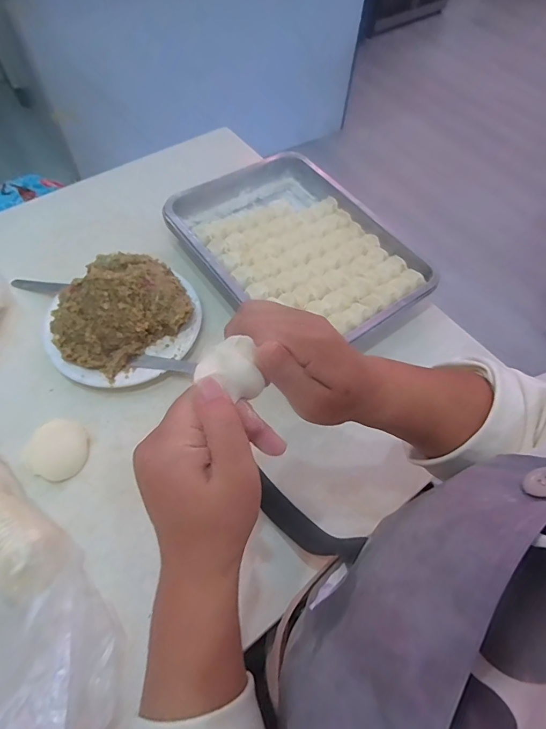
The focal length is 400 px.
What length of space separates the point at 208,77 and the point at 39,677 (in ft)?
6.657

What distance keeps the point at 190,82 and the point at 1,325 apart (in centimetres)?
159.4

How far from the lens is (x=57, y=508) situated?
0.460 meters

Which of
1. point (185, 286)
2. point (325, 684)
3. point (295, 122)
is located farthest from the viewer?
point (295, 122)

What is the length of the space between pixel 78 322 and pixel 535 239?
1923mm

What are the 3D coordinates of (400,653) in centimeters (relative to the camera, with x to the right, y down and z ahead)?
(6.2, 13.9, 19.2)

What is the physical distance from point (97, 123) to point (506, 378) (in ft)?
5.447

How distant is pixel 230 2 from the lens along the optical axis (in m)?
1.482

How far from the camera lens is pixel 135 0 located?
4.609ft

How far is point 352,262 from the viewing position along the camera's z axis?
61.8 cm

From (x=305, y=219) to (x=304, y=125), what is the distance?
158.5 cm

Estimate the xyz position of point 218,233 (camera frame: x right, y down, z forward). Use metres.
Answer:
(-0.088, -0.210, 0.640)

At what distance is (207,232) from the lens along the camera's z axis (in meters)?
0.637

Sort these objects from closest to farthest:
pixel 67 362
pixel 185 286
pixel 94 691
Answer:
1. pixel 94 691
2. pixel 67 362
3. pixel 185 286

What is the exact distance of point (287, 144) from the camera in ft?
6.602

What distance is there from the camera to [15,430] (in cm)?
50.2

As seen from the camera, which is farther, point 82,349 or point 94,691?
point 82,349

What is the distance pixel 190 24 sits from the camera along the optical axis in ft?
5.029

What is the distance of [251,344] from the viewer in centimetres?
23.2

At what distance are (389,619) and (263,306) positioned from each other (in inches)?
7.57

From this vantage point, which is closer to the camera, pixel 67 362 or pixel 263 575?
pixel 263 575

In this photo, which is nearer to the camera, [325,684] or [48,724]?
[325,684]

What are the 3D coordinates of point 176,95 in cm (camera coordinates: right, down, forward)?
(-41.8, -116.5, 172.7)
